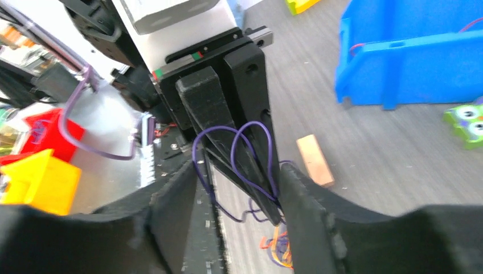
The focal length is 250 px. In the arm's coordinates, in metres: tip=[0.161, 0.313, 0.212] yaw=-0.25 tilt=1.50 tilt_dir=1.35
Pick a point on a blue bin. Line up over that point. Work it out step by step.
Blue bin: pixel (414, 65)
Going straight down, the gripper lands at: (246, 175)
Offset right in the picture ≈ 0.163 m
Offset up in the picture ≈ 0.146 m
Picture right, in the arm's axes = (cos(yaw), sin(yaw)) = (cos(-0.25), sin(-0.25)) = (0.969, -0.247)
Picture up, in the arm's axes = (-sin(yaw), cos(yaw)) = (0.247, 0.969)
Move = offset right * picture right + offset up * picture up = 0.163 * (0.969, -0.247) + 0.146 * (0.247, 0.969) = (0.194, 0.101) m
New position = tip + move = (0.161, 0.313) + (0.194, 0.101) = (0.355, 0.414) m
Distance to move = sqrt(0.194^2 + 0.101^2) = 0.219 m
Lined up before moving (within 0.02 m)? 0.219 >= 0.02, so no
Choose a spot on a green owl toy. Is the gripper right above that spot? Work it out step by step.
Green owl toy: pixel (463, 116)
Going straight down, the gripper lands at: (246, 175)
Offset right in the picture ≈ 0.207 m
Offset up in the picture ≈ 0.108 m
Picture right, in the arm's axes = (cos(yaw), sin(yaw)) = (cos(-0.25), sin(-0.25)) = (0.969, -0.247)
Picture up, in the arm's axes = (-sin(yaw), cos(yaw)) = (0.247, 0.969)
Move = offset right * picture right + offset up * picture up = 0.207 * (0.969, -0.247) + 0.108 * (0.247, 0.969) = (0.227, 0.054) m
New position = tip + move = (0.161, 0.313) + (0.227, 0.054) = (0.388, 0.367) m
Distance to move = sqrt(0.227^2 + 0.054^2) = 0.233 m
Lined up (within 0.02 m)? 0.233 >= 0.02, so no
